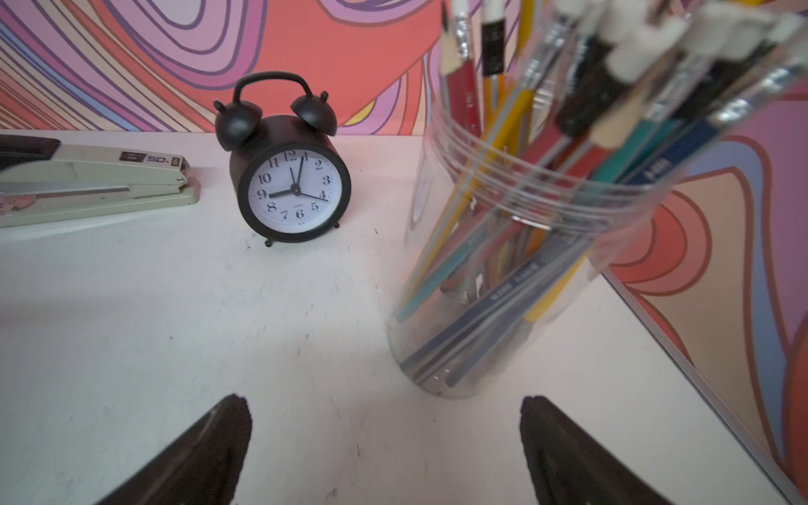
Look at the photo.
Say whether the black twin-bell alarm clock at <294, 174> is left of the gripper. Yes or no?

yes

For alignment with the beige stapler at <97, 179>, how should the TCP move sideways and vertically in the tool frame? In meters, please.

0.242 to the left; 0.034 up

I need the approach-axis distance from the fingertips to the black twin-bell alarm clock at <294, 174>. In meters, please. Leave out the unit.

0.149

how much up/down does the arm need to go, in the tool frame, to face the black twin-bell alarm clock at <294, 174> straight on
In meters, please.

0.042 up

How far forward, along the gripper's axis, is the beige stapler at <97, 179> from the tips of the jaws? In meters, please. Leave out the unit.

0.167

